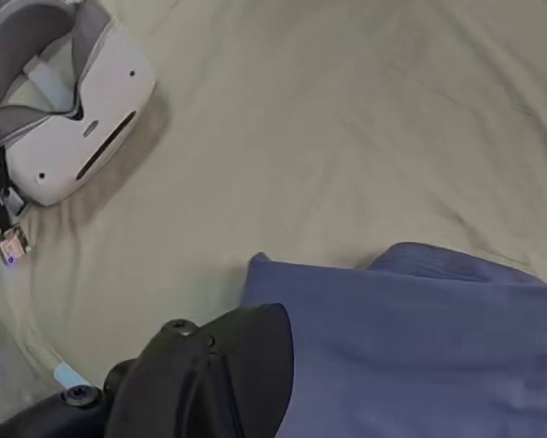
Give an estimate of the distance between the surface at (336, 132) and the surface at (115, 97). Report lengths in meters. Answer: 0.21 m.
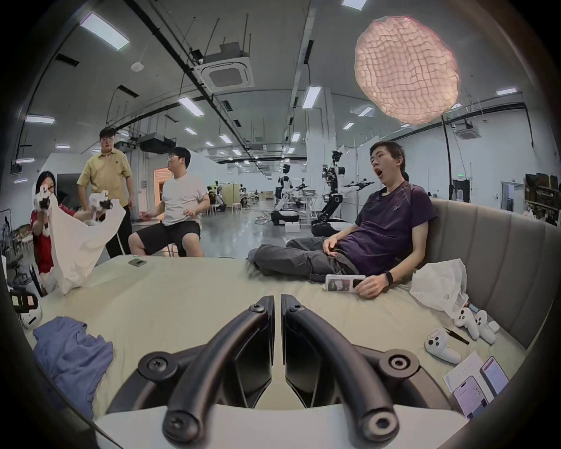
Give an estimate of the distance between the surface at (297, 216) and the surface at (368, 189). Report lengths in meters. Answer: 1.80 m.
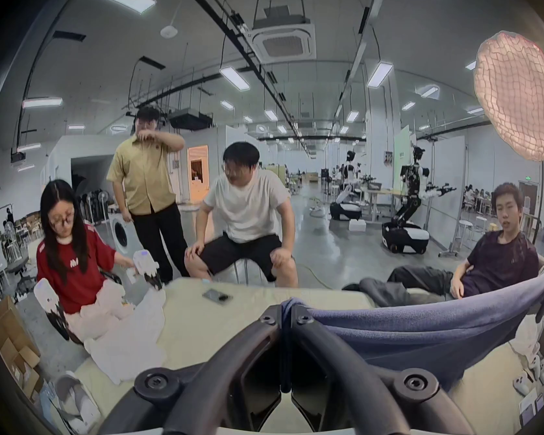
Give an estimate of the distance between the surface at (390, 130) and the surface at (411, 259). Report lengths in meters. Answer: 4.56 m.
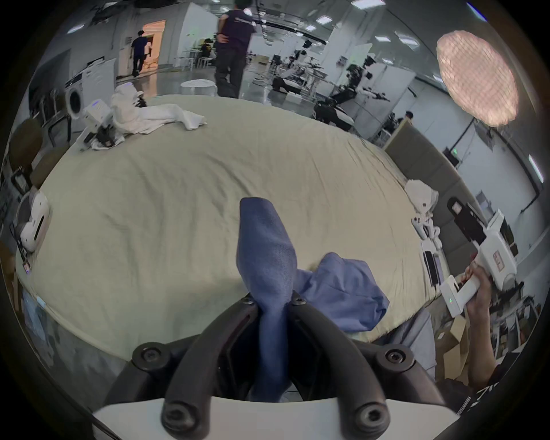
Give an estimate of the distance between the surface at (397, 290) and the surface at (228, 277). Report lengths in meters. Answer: 0.46 m.
